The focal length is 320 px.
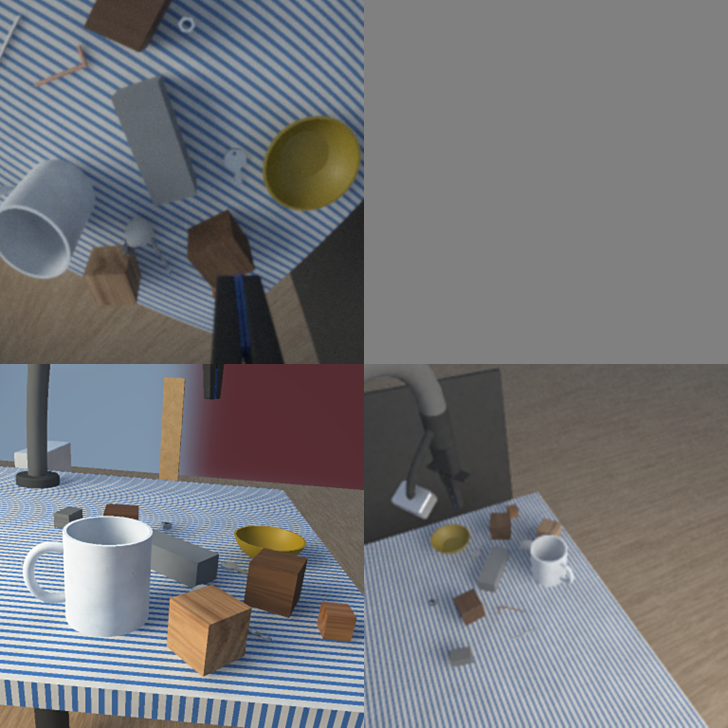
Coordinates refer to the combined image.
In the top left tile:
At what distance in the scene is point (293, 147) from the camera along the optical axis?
0.309m

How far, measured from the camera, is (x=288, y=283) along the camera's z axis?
5.029 feet

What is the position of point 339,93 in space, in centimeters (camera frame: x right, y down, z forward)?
(15.4, -8.7, 28.4)

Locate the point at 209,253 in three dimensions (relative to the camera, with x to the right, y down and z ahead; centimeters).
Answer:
(2.7, 7.1, 31.4)

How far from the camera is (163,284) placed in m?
0.408

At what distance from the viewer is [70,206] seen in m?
0.286

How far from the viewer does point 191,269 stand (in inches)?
15.51

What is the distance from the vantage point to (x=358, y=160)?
284 mm

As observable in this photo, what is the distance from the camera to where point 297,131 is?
0.981ft

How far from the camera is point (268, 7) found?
0.251 metres

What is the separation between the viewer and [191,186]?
0.299 metres

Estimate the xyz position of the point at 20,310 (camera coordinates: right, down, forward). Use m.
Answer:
(-1.003, 0.777, 1.721)
